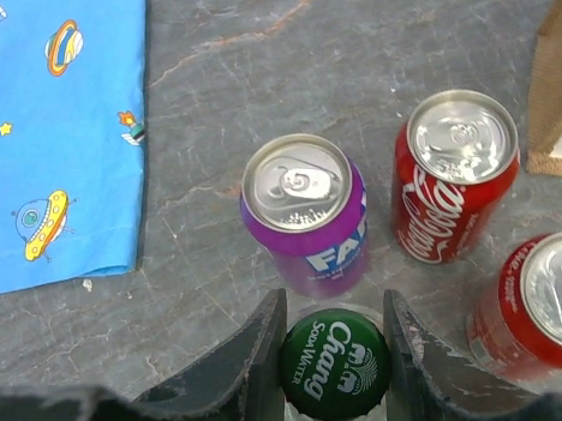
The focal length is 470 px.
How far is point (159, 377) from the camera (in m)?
0.311
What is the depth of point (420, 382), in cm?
8.1
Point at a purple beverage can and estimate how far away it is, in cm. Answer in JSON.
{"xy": [304, 193], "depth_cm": 22.6}
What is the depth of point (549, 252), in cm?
20.8
